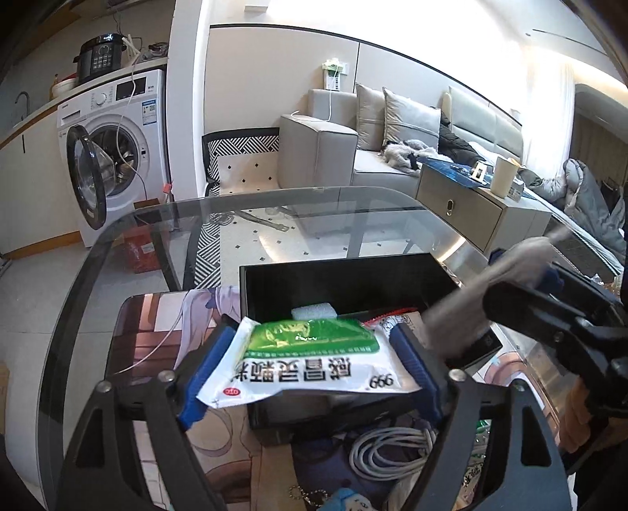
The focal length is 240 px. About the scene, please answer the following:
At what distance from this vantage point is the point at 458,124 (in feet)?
5.29

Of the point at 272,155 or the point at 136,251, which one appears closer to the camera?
the point at 136,251

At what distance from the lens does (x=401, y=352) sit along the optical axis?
8.8 cm

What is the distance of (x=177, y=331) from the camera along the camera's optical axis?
20.4 centimetres

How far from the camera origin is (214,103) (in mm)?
1217

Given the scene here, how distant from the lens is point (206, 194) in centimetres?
134.4

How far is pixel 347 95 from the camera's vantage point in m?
1.32

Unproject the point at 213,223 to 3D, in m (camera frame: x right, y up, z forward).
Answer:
(-0.171, 0.067, 0.391)

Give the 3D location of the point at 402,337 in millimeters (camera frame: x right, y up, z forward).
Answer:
(37, -32, 91)

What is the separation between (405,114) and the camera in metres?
1.20

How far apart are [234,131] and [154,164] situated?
68.3 centimetres

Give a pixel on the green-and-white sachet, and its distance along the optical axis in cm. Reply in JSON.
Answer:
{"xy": [310, 360], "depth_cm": 8.7}

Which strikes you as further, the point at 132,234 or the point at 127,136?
the point at 127,136

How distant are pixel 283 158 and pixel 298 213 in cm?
113.7

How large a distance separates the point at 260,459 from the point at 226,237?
309 millimetres

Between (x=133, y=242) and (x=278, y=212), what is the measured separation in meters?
0.28

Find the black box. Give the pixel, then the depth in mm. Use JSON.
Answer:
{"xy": [345, 283], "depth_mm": 211}

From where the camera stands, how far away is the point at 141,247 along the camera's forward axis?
308 millimetres
